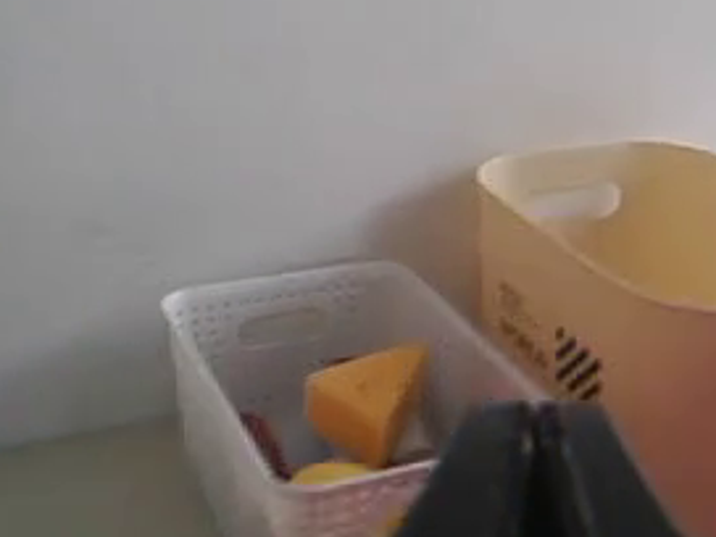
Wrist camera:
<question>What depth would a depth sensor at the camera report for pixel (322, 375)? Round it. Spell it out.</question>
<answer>Sixty-six centimetres</answer>
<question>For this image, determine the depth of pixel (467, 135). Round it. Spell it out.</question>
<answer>Seventy-eight centimetres</answer>
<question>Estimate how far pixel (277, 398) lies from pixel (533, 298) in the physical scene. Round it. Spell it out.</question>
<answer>Sixteen centimetres</answer>
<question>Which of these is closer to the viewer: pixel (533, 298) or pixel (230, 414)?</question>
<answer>Pixel (230, 414)</answer>
